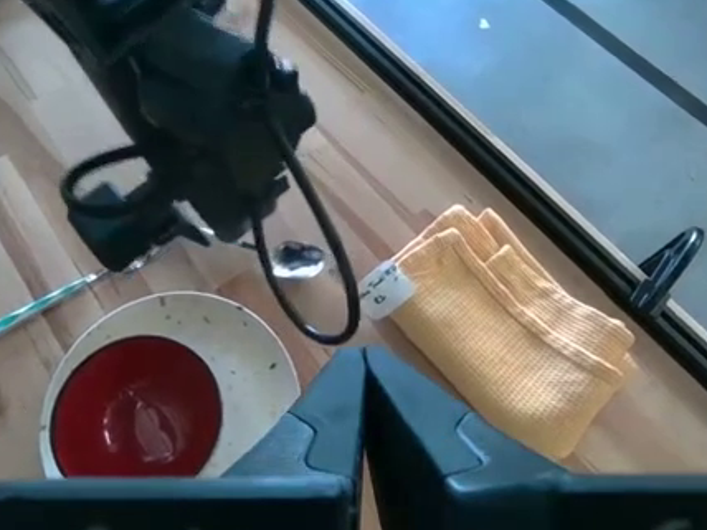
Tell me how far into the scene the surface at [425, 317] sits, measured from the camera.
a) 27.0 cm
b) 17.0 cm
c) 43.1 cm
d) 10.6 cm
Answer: c
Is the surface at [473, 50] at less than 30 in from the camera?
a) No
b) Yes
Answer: a
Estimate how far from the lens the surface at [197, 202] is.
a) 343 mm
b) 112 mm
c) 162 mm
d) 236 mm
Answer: a
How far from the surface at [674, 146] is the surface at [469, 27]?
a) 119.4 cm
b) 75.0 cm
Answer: b
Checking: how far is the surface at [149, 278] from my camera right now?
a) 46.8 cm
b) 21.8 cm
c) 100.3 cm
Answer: a
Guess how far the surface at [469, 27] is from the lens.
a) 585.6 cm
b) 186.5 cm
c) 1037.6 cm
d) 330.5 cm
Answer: b
